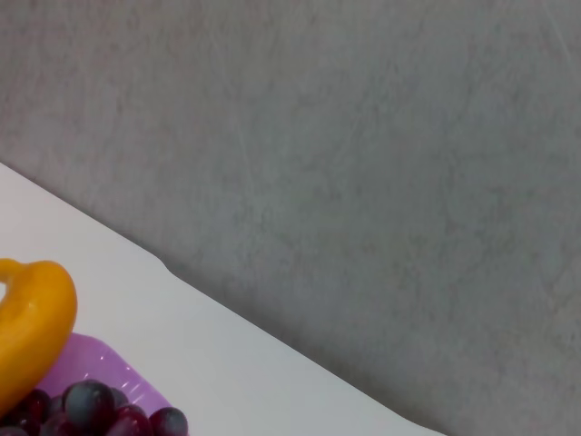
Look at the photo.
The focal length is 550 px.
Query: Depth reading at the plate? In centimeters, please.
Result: 30.7
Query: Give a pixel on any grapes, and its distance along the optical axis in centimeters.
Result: 92,403, 21.2 cm
